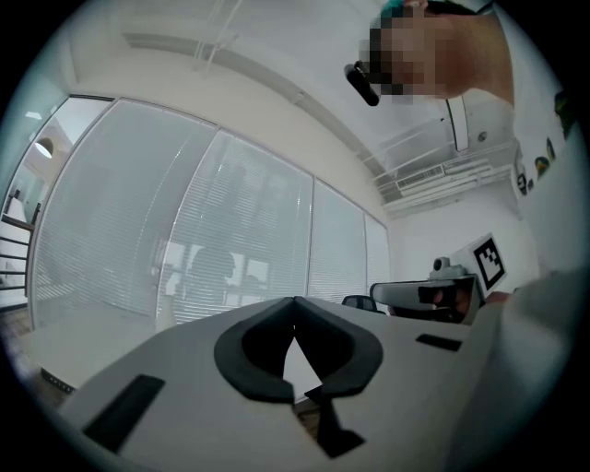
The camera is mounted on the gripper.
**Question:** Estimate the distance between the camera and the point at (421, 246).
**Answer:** 2.22 metres.

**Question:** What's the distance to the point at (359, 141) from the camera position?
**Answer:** 2.08 metres.

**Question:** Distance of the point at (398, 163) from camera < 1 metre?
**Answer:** No.

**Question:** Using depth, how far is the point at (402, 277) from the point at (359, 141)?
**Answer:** 2.73 metres.

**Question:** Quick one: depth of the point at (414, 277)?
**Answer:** 2.17 metres.

